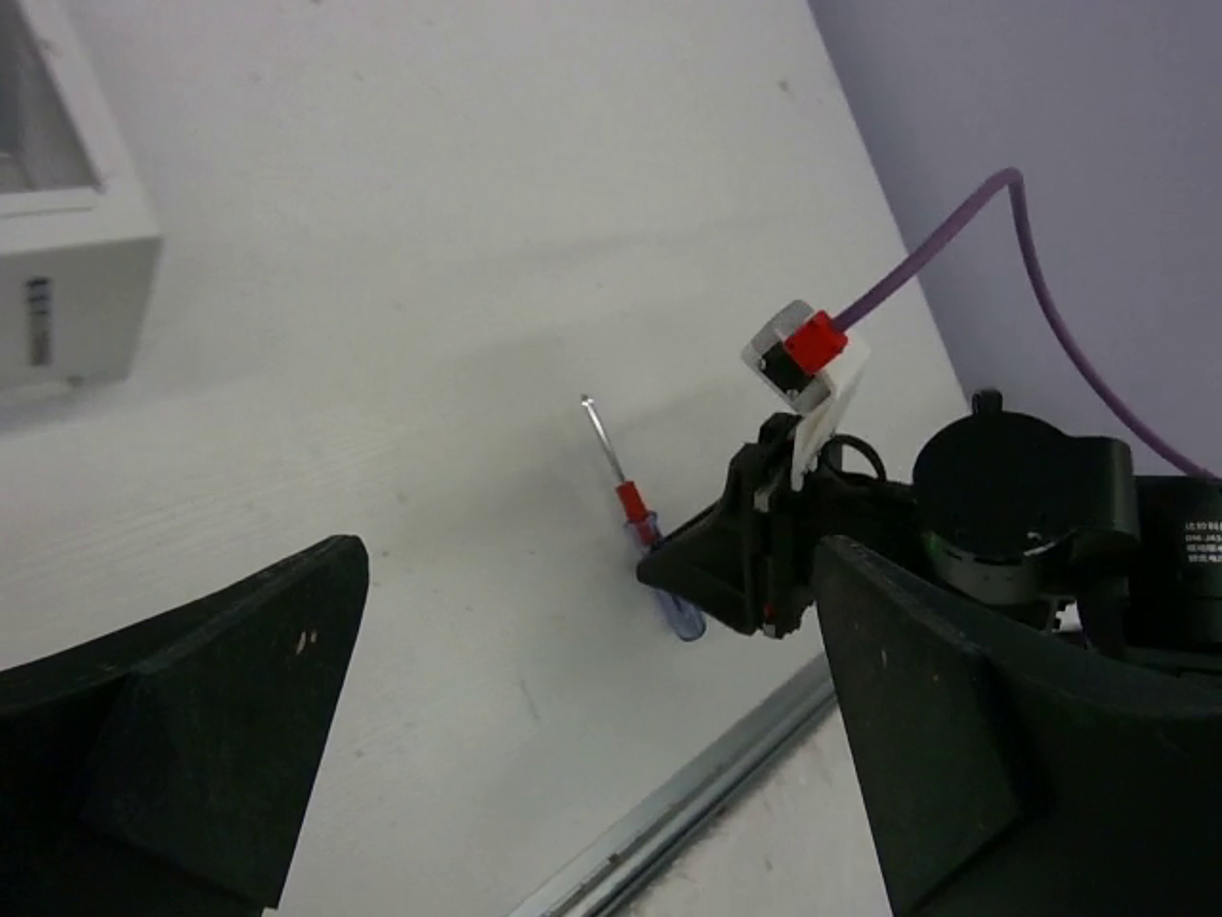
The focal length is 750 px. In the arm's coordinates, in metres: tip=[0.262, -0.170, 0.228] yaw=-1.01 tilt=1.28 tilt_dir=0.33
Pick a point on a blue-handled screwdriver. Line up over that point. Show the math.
Blue-handled screwdriver: pixel (684, 619)
Where the gripper would land: (289, 639)
Gap right in the picture ~ 0.219 m
Gap up in the picture ~ 0.022 m
Picture right, in the arm's axes = (cos(yaw), sin(yaw)) = (cos(-1.01), sin(-1.01)) = (0.532, -0.847)
Picture up, in the arm's axes = (-sin(yaw), cos(yaw)) = (0.847, 0.532)
Move = gap right * picture right + gap up * picture up = 0.219 * (0.532, -0.847) + 0.022 * (0.847, 0.532) = (0.135, -0.174) m
Target = tip + move = (0.262, -0.170) + (0.135, -0.174) = (0.397, -0.344) m
Length of the move = sqrt(0.135**2 + (-0.174)**2) = 0.220 m
Lined up to begin with (within 0.02 m)? 0.220 >= 0.02, so no
